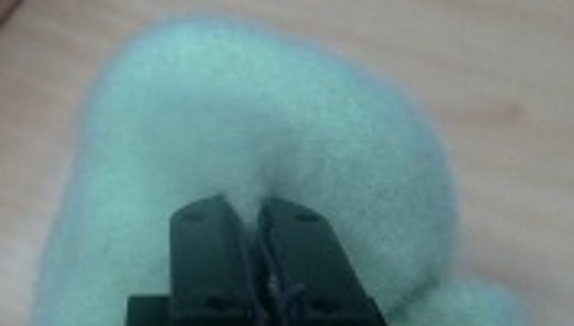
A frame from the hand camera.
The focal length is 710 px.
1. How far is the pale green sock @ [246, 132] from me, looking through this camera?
~9.6 cm
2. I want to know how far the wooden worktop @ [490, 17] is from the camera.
~29.1 cm
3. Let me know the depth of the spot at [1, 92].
~27.5 cm
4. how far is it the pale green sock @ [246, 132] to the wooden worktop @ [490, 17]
~21.7 cm
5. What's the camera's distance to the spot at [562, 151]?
~25.5 cm
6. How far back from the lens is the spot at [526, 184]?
~24.7 cm
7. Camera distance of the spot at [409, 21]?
~29.2 cm
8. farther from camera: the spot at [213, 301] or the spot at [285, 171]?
The spot at [285, 171]
